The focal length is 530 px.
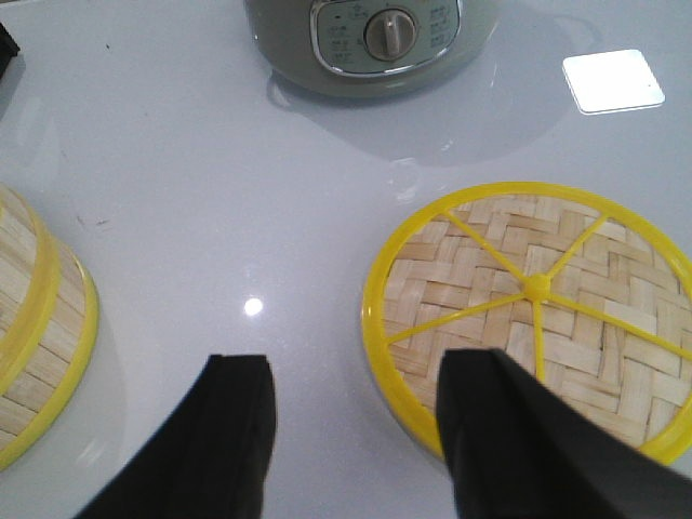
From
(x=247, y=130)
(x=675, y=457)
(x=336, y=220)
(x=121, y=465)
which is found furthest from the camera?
(x=247, y=130)

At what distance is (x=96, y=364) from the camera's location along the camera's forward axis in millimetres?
392

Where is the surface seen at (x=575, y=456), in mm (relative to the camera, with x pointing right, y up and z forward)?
(32, -28, 73)

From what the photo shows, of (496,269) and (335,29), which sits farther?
(335,29)

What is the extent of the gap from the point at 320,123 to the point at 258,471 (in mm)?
444

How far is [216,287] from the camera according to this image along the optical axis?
416mm

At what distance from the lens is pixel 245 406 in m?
0.09

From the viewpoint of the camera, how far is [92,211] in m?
0.48

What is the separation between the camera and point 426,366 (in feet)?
1.09

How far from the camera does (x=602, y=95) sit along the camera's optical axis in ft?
1.57

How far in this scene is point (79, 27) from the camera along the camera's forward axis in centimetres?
65.8

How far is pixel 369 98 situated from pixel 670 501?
485mm

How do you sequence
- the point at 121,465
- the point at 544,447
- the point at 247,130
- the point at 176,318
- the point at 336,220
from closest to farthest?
the point at 544,447, the point at 121,465, the point at 176,318, the point at 336,220, the point at 247,130

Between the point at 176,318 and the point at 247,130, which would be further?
the point at 247,130

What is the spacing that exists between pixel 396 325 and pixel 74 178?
0.35 metres

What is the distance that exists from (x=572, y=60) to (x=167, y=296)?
0.43 metres

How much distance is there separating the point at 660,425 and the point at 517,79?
1.081 feet

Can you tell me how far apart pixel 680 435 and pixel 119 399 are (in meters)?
0.35

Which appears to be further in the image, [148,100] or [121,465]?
[148,100]

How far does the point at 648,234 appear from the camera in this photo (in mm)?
371

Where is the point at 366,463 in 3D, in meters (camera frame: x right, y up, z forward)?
(0.015, -0.133, 0.328)

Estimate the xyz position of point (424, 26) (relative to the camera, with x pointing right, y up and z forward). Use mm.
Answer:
(65, 176, 427)

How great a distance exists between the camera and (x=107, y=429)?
363mm
